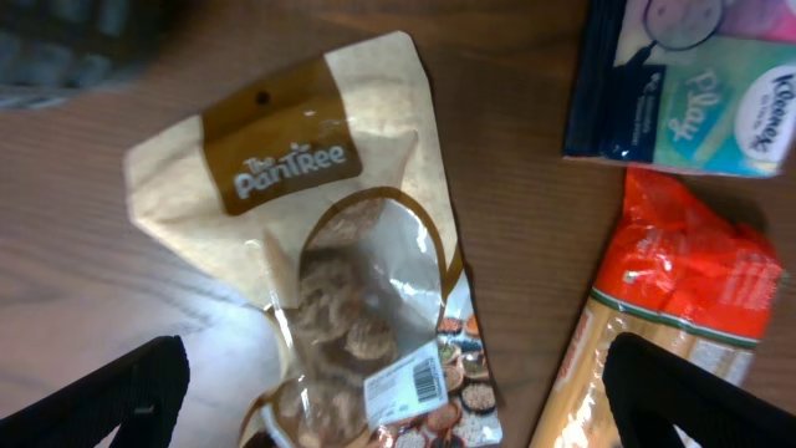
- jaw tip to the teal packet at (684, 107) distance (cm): 15.3
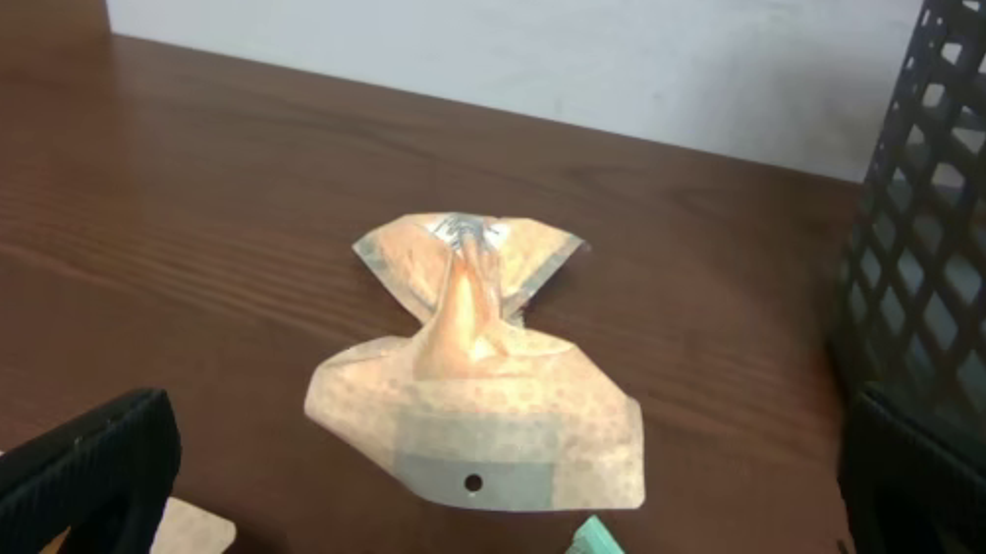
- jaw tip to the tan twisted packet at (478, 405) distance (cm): 17.4
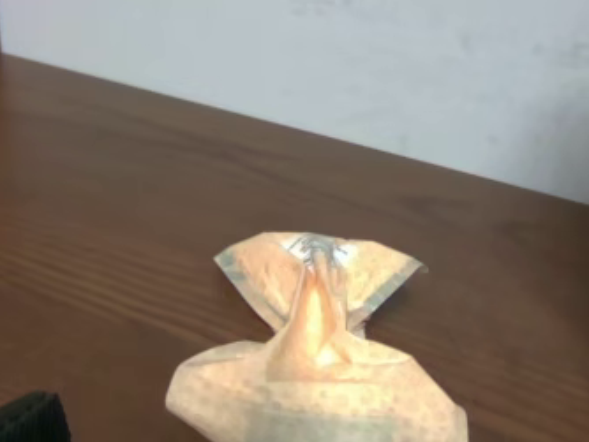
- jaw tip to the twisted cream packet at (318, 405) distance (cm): 17.4
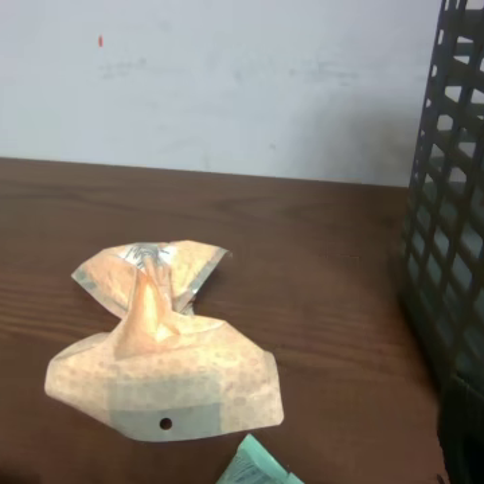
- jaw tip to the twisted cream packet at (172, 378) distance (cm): 17.3
